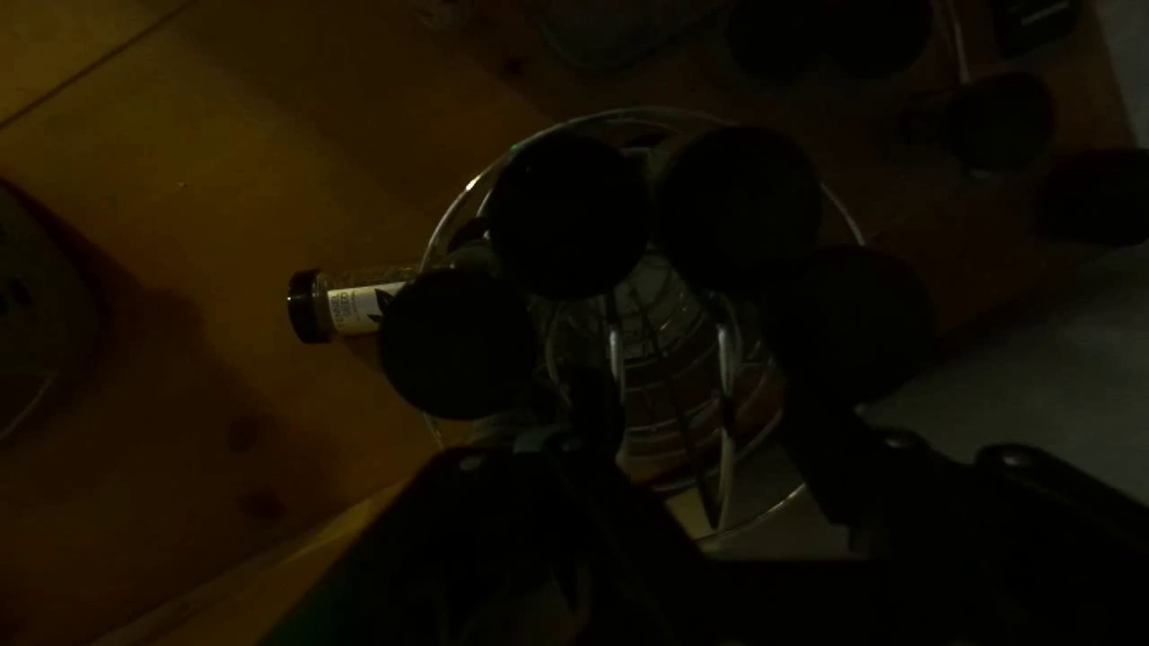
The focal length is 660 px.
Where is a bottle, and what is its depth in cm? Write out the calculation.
Pixel: (337, 301)
Edges: (351, 271), (354, 335)
Span in pixels = sqrt((354 - 351)^2 + (335 - 271)^2) = 64 px
True span: about 3.7 cm
Distance from the camera = focal length * true span / span in pixels = 660 * 3.7 / 64 = 38.2 cm
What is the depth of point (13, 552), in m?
0.466
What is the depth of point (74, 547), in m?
0.467
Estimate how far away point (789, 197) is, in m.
0.176
